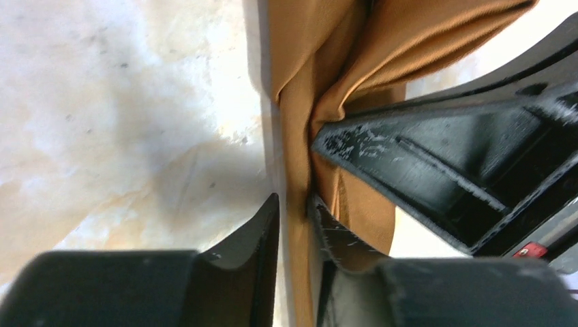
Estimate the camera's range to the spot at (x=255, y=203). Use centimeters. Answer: 14.7 centimeters.
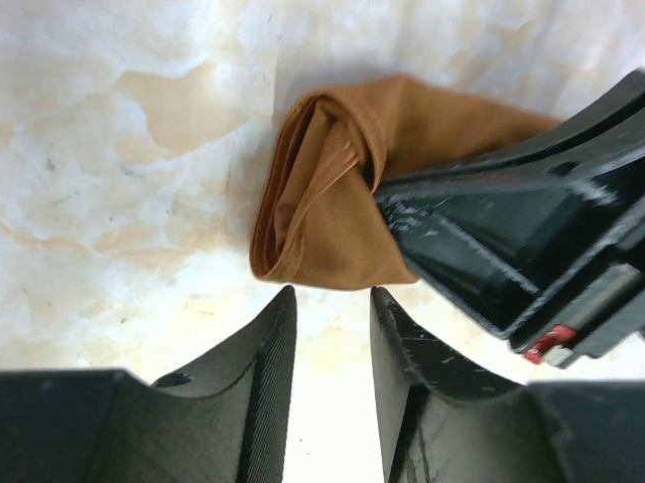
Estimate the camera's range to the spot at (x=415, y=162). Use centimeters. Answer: 17.8 centimeters.
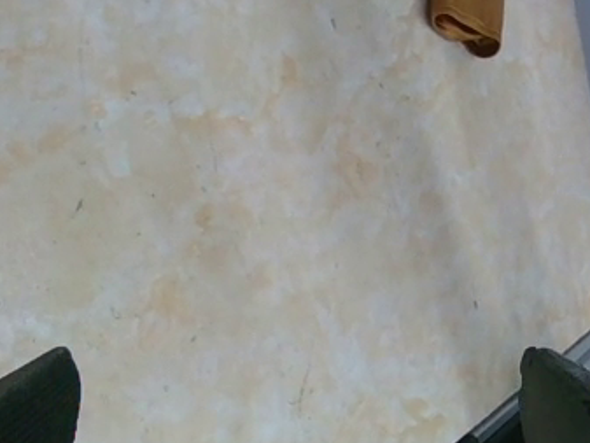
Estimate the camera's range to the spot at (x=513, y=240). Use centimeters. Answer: 62.5 centimeters.
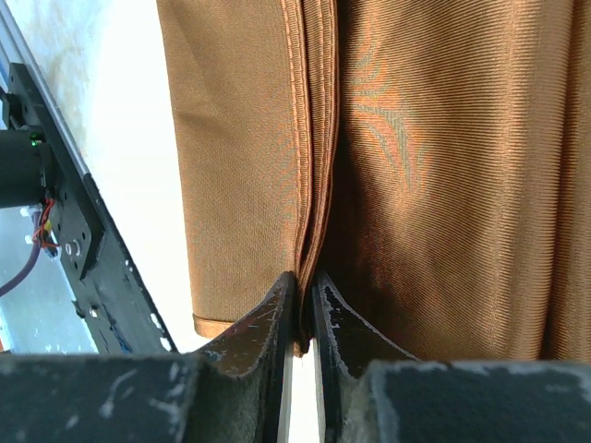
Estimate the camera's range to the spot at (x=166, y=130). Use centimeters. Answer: 21.7 centimeters.
